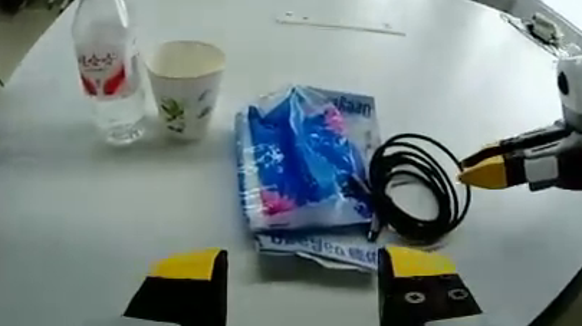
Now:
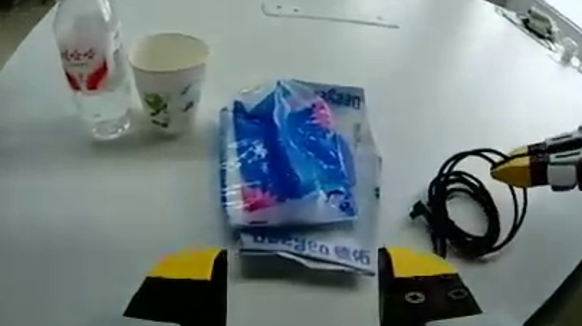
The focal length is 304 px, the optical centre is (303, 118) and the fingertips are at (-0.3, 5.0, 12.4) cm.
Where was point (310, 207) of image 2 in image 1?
[328, 210]
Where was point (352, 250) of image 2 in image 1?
[366, 252]
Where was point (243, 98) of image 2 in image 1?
[258, 104]
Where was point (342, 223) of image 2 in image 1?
[358, 225]
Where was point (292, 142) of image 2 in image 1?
[309, 148]
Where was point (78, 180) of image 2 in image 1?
[93, 183]
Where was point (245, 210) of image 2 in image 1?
[264, 213]
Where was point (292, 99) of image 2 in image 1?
[306, 106]
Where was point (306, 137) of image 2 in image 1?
[321, 142]
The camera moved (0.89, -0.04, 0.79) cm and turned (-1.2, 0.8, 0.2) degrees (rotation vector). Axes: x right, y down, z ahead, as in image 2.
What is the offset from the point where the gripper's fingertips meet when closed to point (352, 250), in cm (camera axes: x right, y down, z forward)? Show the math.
Match in image 1: (366, 252)
Lens distortion: too large to triangulate
Estimated depth ~ 21.5 cm
Right of the camera ~ 3.8 cm
Down from the camera ~ 10.2 cm
From the fingertips = (right, down, depth) - fingertips = (3.8, 10.2, 21.5) - (-0.3, 5.0, 12.4) = (4.1, 5.2, 9.1) cm
Between the fingers? no
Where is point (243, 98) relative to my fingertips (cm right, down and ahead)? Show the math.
Match in image 1: (258, 104)
Lens distortion: small
Without the rotation = (258, 104) rotated by (1.2, -0.8, -0.2) degrees = (254, 98)
Parallax in x = 254 - 243 = 11 px
Pixels from centre = 254 - 303 = -49 px
Depth = (focal length * move right - pixels from centre * move ahead) / parallax = (304 * 0.89 - (-49) * 0.79) / 11 = (270.56 - (-38.71)) / 11 = 309.27 / 11 = 28.1 cm
Right of the camera = (x - centre x) * depth / focal length = (243 - 303) * 28.1 / 304 = -5.5 cm
Down from the camera = (y - centre y) * depth / focal length = (98 - 118) * 28.1 / 304 = -1.8 cm
From the fingertips = (right, down, depth) - fingertips = (-5.5, -1.8, 28.1) - (-0.3, 5.0, 12.4) = (-5.2, -6.8, 15.7) cm
Between the fingers? no
